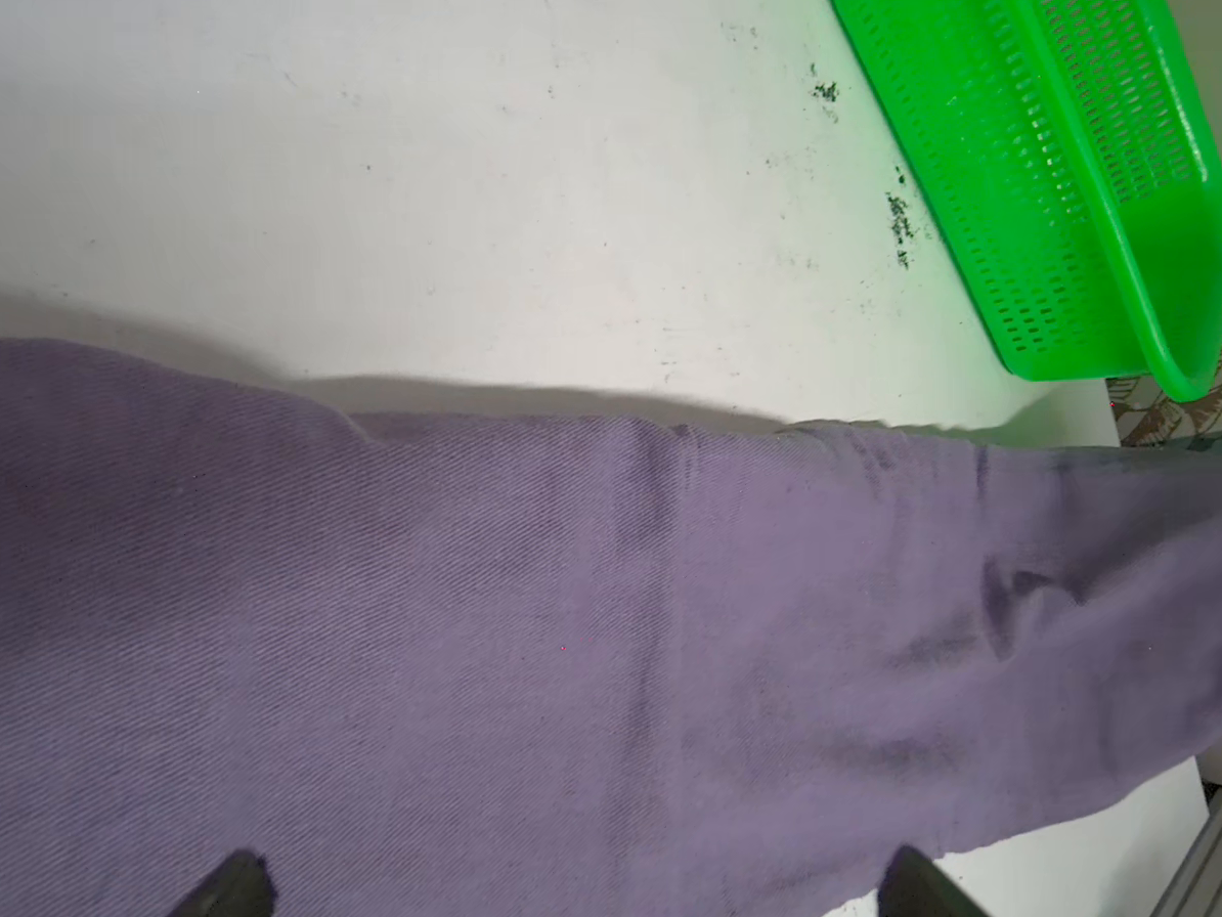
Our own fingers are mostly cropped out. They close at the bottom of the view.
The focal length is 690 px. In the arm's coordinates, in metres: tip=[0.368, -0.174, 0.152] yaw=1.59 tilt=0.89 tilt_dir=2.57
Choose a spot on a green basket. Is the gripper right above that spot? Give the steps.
Green basket: at (1000, 3)
Where the gripper would land: (331, 772)
Offset right in the image ≈ 0.291 m
Offset up in the image ≈ 0.337 m
Image right, in the arm's axes = (cos(yaw), sin(yaw)) = (cos(1.59), sin(1.59)) = (-0.019, 1.000)
Image up, in the arm's axes = (-sin(yaw), cos(yaw)) = (-1.000, -0.019)
Move = offset right × image right + offset up × image up = 0.291 × (-0.019, 1.000) + 0.337 × (-1.000, -0.019) = (-0.343, 0.285) m
Target = tip + move = (0.368, -0.174) + (-0.343, 0.285) = (0.025, 0.111) m
Length of the move = √((-0.343)² + 0.285²) = 0.446 m
Lined up (within 0.02 m)? 0.446 ≥ 0.02, so no
